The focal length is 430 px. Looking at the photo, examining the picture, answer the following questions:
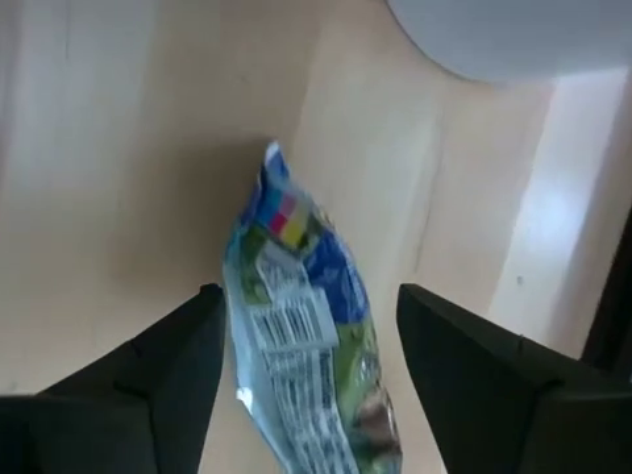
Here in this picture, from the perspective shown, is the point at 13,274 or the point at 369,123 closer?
the point at 13,274

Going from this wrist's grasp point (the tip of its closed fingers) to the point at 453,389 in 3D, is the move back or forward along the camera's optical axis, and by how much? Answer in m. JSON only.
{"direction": "back", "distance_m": 0.027}

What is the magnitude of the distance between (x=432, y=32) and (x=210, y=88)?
0.07 metres

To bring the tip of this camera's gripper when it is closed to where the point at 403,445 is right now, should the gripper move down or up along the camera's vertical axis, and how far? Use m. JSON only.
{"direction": "down", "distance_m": 0.058}

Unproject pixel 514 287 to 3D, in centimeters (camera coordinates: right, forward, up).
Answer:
(7.3, 16.3, -1.9)

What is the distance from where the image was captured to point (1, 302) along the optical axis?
0.11m

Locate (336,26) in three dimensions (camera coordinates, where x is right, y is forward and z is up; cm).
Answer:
(0.6, 12.5, 6.1)

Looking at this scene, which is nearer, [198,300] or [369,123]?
[198,300]

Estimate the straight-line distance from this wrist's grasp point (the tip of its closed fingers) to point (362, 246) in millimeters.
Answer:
36

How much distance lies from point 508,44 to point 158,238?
0.355 feet

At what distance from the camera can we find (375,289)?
0.471 ft

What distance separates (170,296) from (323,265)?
0.157 ft

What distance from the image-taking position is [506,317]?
165mm

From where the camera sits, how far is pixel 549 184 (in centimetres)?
16.1

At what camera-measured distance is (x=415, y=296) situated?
0.325 ft

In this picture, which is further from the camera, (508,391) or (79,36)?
(79,36)

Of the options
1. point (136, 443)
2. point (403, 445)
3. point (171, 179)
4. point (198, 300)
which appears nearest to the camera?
point (136, 443)

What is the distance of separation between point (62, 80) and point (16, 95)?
0.038 feet

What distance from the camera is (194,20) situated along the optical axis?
11.1 cm

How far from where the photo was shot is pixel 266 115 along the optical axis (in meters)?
0.12

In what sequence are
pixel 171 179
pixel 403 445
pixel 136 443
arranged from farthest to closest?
1. pixel 403 445
2. pixel 171 179
3. pixel 136 443

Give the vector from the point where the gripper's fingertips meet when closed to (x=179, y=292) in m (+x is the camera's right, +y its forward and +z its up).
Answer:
(-0.041, 0.012, 0.002)

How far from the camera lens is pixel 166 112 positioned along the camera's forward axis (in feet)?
0.37

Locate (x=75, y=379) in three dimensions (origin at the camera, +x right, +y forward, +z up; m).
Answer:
(-0.034, 0.058, -0.020)

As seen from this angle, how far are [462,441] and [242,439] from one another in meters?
0.08

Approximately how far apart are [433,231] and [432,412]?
0.07m

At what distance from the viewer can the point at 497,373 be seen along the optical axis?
0.231ft
